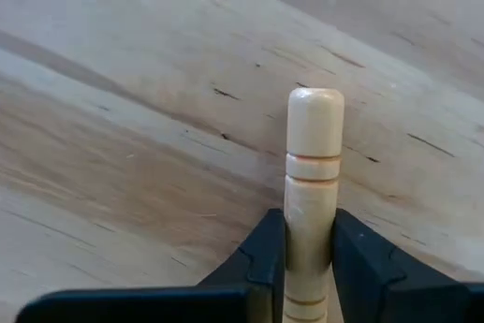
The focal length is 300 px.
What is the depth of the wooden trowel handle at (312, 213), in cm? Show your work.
True size ≈ 1.5 cm
Opposite edges: (284, 212), (334, 214)
Apparent size = sqrt((334 - 284)^2 + (214 - 212)^2) = 50 px
Distance from the camera = focal length * true size / apparent size = 300 * 1.5 / 50 = 9.0 cm
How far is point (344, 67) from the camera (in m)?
0.088
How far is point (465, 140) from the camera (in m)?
0.098
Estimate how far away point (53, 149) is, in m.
0.085
